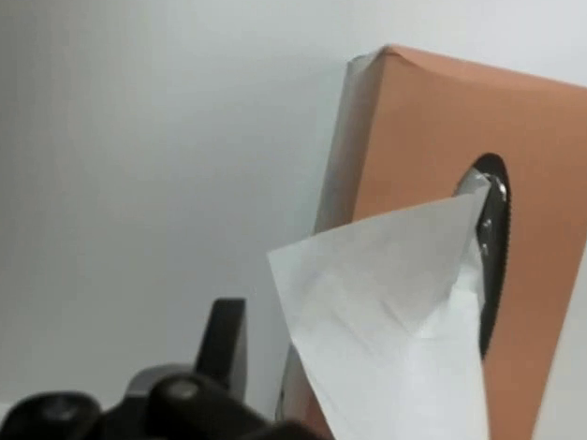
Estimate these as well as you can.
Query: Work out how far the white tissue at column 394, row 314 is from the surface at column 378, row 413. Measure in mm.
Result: ~47 millimeters.
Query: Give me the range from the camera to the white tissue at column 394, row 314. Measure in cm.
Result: ~29.6 centimeters.
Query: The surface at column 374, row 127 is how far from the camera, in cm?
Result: ~31.6 centimeters.
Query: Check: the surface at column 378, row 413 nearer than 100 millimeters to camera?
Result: No.
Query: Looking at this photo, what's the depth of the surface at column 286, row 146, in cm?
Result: ~43.7 centimeters.
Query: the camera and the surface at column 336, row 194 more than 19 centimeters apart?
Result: Yes.
